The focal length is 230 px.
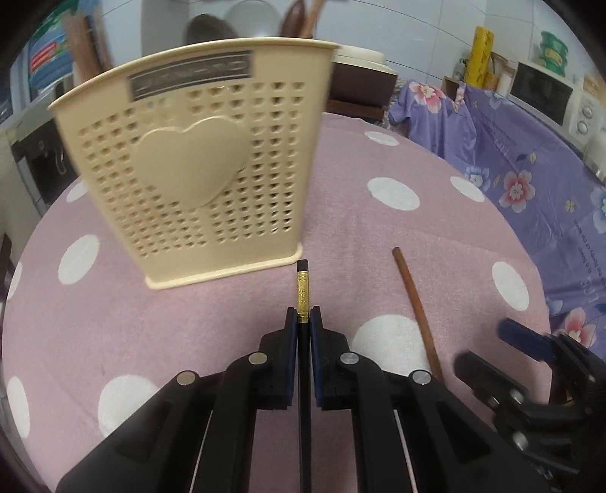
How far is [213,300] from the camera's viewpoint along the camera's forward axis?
157 mm

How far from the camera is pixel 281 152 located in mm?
108

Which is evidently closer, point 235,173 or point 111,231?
point 235,173

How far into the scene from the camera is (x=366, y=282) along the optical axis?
7.02 inches

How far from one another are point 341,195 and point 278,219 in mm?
126

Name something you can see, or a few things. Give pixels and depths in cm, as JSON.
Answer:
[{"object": "cream utensil holder", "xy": [197, 175], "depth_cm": 10.1}, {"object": "pink polka-dot tablecloth", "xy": [379, 235], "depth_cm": 21.4}, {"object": "black chopstick", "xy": [302, 288], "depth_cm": 13.4}]

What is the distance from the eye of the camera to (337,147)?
0.34 m

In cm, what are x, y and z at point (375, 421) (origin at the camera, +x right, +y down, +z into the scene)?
(2.0, 4.6, 5.0)

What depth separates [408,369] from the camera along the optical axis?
134mm

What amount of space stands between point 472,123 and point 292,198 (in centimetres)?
97.3

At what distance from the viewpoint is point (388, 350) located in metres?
0.14

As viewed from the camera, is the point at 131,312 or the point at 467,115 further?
the point at 467,115

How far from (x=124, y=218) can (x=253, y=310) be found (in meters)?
0.10

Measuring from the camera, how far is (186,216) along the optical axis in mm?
119

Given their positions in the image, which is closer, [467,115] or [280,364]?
[280,364]

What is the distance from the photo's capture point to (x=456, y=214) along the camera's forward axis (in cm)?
25.7

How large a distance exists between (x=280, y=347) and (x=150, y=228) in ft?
0.33

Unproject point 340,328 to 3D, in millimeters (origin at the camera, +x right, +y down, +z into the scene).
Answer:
(25, 50, 152)
